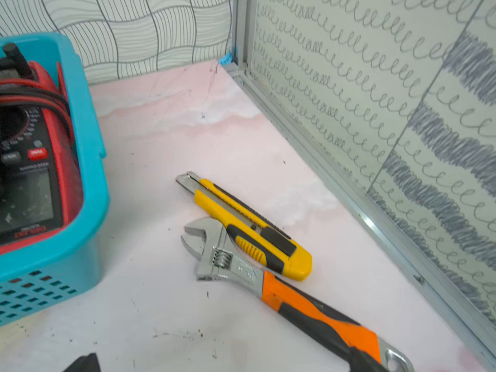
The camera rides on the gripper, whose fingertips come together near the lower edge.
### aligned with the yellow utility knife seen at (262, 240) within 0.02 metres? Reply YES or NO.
NO

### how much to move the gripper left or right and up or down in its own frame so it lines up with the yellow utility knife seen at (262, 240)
0.038 metres to the right; 0.035 metres down

